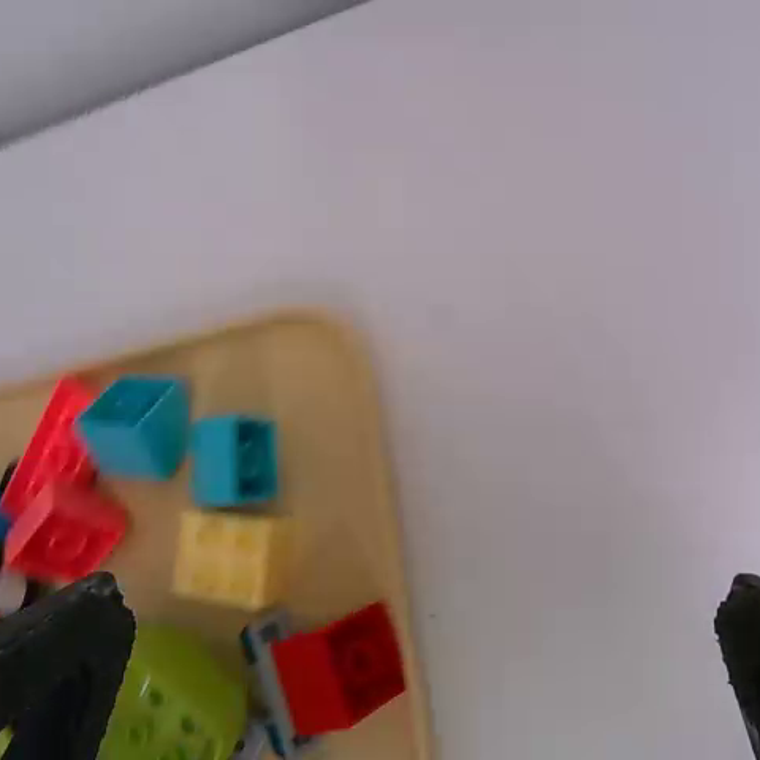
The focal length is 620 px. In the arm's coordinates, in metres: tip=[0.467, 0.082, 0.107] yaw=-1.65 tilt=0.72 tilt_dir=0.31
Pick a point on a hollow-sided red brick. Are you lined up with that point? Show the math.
Hollow-sided red brick: at (345, 667)
Spot straight below the gripper: (539, 554)
Gap right in the picture ≈ -0.061 m
Gap up in the picture ≈ -0.036 m
Picture right, in the arm's axes = (cos(yaw), sin(yaw)) = (cos(-1.65), sin(-1.65)) = (-0.079, -0.997)
Picture up, in the arm's axes = (-sin(yaw), cos(yaw)) = (0.997, -0.079)
Move = gap right * picture right + gap up * picture up = -0.061 * (-0.079, -0.997) + (-0.036) * (0.997, -0.079) = (-0.031, 0.064) m
Target = tip + move = (0.467, 0.082) + (-0.031, 0.064) = (0.436, 0.146) m
Distance to move = sqrt((-0.031)^2 + 0.064^2) = 0.071 m
Lined up (within 0.02 m)? 0.071 >= 0.02, so no
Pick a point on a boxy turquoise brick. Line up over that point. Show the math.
Boxy turquoise brick: at (235, 463)
Spot straight below the gripper: (539, 554)
Gap right in the picture ≈ -0.102 m
Gap up in the picture ≈ 0.032 m
Picture right, in the arm's axes = (cos(yaw), sin(yaw)) = (cos(-1.65), sin(-1.65)) = (-0.079, -0.997)
Picture up, in the arm's axes = (-sin(yaw), cos(yaw)) = (0.997, -0.079)
Move = gap right * picture right + gap up * picture up = -0.102 * (-0.079, -0.997) + 0.032 * (0.997, -0.079) = (0.040, 0.099) m
Target = tip + move = (0.467, 0.082) + (0.040, 0.099) = (0.507, 0.181) m
Distance to move = sqrt(0.040^2 + 0.099^2) = 0.107 m
Lined up already (within 0.02 m)? 0.107 >= 0.02, so no
